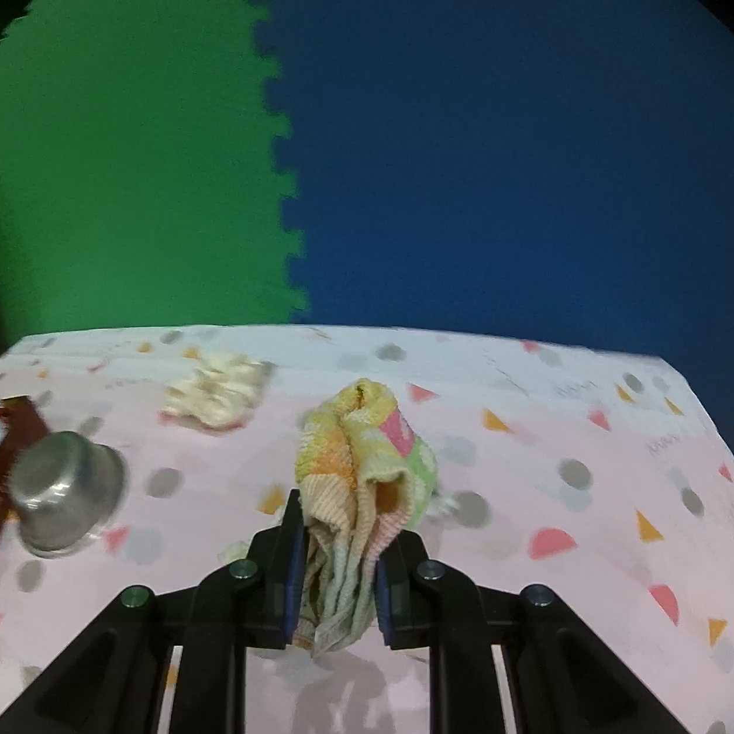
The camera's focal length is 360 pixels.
(1) teleop here, will the cream scrunchie at [216, 388] fit between the pads at 20 cm open?
Solution: yep
(2) what is distance of the cream scrunchie at [216, 388] to the camera
(in centimeters)
Solution: Roughly 31.5 cm.
